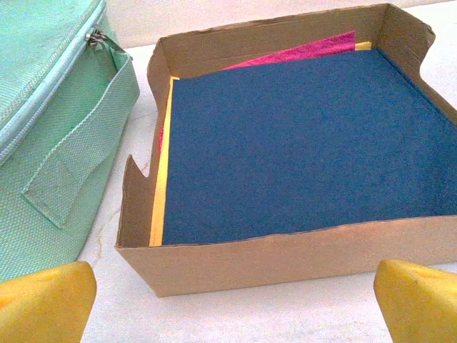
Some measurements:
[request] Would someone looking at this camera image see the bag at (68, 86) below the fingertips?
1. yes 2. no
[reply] 2.
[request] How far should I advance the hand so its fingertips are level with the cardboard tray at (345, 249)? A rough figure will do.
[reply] 3 cm
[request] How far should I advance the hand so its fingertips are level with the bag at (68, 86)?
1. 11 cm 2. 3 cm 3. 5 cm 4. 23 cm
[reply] 1.
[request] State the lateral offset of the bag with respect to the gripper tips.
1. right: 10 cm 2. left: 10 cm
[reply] 2.
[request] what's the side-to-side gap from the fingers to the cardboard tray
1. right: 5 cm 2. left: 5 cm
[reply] 1.
